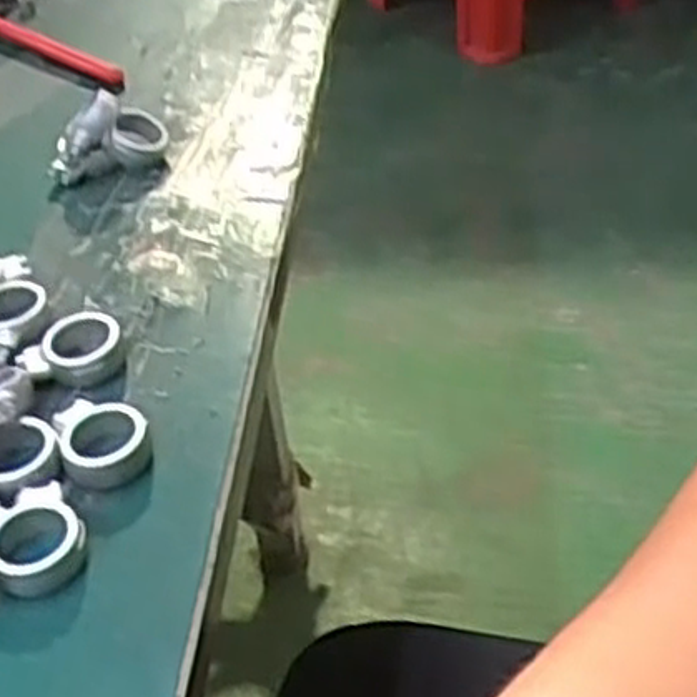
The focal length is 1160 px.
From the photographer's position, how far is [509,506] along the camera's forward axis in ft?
4.074

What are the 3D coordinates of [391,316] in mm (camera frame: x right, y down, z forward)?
(55, -40, 1465)

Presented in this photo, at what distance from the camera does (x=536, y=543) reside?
1.211 meters

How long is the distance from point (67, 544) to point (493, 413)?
104.4 cm

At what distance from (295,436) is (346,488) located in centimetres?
9.7

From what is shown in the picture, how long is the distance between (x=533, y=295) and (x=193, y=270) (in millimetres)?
1120

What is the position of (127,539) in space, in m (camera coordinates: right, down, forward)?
(-0.061, 0.052, 0.324)

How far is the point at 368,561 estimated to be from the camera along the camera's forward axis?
1198 mm

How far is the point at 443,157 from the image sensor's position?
1671mm

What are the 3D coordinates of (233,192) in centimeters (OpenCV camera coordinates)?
(-4.4, -6.0, 44.5)

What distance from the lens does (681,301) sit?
149.8 cm

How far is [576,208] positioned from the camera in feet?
5.370

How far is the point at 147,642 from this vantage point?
0.302 m

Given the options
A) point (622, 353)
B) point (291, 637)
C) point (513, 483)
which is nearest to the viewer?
point (291, 637)

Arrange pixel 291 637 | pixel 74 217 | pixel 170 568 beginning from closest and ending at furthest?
1. pixel 170 568
2. pixel 74 217
3. pixel 291 637

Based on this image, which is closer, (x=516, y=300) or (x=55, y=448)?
(x=55, y=448)

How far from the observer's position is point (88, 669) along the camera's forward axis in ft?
0.969

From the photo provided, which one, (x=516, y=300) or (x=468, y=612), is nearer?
(x=468, y=612)

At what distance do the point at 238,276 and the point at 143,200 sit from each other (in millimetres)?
61

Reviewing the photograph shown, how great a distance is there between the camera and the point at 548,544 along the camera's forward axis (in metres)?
1.208

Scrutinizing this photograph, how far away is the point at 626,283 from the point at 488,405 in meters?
0.307

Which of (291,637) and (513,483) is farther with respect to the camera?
(513,483)

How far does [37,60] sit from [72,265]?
161mm
